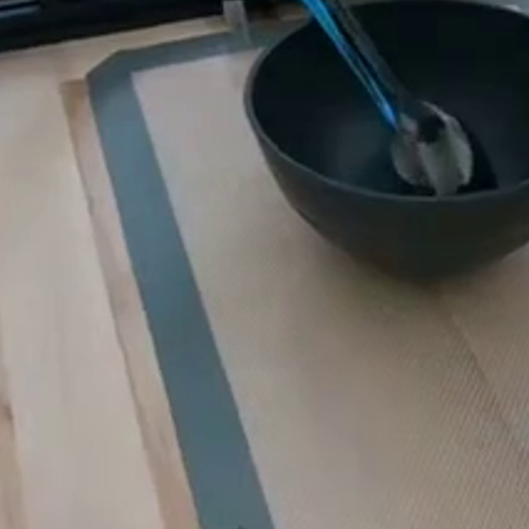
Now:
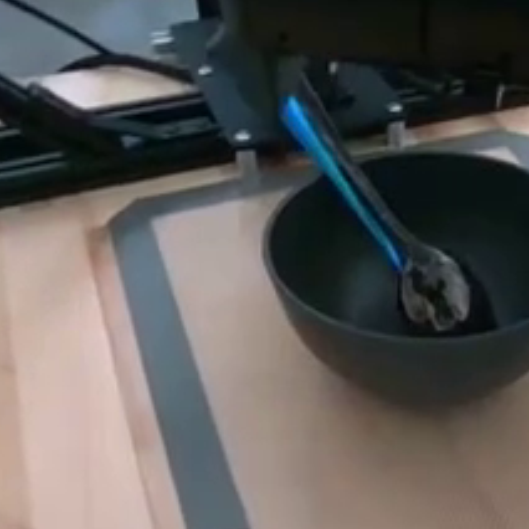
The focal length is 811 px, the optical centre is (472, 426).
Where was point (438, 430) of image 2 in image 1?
[432, 302]
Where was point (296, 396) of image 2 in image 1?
[284, 263]
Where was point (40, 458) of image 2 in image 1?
[15, 322]
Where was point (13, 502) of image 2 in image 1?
out of view
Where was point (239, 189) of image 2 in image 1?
[227, 45]
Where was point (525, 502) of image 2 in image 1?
[520, 378]
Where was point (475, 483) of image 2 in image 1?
[469, 357]
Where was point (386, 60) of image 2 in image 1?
moved
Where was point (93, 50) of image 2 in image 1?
out of view
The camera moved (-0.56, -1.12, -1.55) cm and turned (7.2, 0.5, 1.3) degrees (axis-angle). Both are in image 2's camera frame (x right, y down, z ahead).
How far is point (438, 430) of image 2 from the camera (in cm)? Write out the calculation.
In image 1: (432, 302)
Lens distortion: small
Without the rotation = (432, 302) rotated by (-7.2, -0.5, -1.3) degrees = (424, 406)
Disparity in y = 406 - 430 = -24 px
Pixels from centre = 406 - 426 = -20 px
Depth = (focal length × move down - pixels from centre × move ahead) / disparity = (811 × (-1.12) - (-20) × (-1.55)) / (-24) = (-908.32 - 31) / (-24) = -939.32 / (-24) = 39.1 cm
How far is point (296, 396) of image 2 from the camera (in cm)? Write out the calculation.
In image 1: (284, 263)
Lens distortion: small
Without the rotation = (284, 263) rotated by (-7.2, -0.5, -1.3) degrees = (277, 371)
Disparity in y = 371 - 396 = -25 px
Pixels from centre = 371 - 426 = -55 px
Depth = (focal length × move down - pixels from centre × move ahead) / disparity = (811 × (-1.12) - (-55) × (-1.55)) / (-25) = (-908.32 - 85.25) / (-25) = -993.57 / (-25) = 39.7 cm
